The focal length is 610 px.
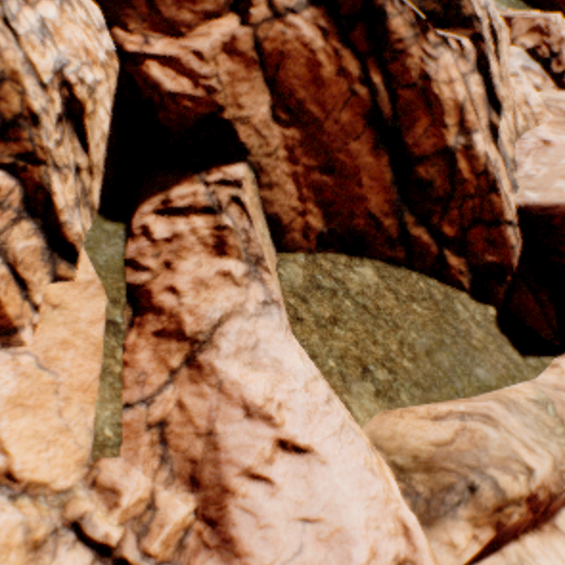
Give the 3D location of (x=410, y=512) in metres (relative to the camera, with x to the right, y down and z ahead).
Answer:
(2.59, 4.62, 12.36)

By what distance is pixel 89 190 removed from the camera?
15.6 meters

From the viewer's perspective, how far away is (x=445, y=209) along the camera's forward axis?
19.6 metres

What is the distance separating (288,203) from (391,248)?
3738 mm

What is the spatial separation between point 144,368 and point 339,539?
5633 mm

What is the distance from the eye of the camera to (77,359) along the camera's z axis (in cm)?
1347

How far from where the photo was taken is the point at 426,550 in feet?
38.4

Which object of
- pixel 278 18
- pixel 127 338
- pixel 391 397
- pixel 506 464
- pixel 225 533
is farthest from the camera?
pixel 278 18

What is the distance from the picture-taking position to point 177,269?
604 inches

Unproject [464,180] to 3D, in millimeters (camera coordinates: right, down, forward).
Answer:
(5904, -3290, 19696)

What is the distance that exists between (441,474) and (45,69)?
476 inches

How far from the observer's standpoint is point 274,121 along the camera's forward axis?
57.5 ft

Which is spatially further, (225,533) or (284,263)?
(284,263)

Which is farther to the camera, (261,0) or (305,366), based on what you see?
(261,0)

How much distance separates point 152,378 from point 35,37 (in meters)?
7.72

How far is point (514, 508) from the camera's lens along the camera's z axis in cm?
1305

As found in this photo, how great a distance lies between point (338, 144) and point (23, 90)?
9.01m

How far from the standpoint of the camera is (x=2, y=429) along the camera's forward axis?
11763 mm

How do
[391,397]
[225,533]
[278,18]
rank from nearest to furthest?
[225,533]
[391,397]
[278,18]

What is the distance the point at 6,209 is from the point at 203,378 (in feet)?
17.6

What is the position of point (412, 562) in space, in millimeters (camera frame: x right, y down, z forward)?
(2391, 5112, 11244)

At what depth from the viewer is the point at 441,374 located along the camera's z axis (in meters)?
17.3
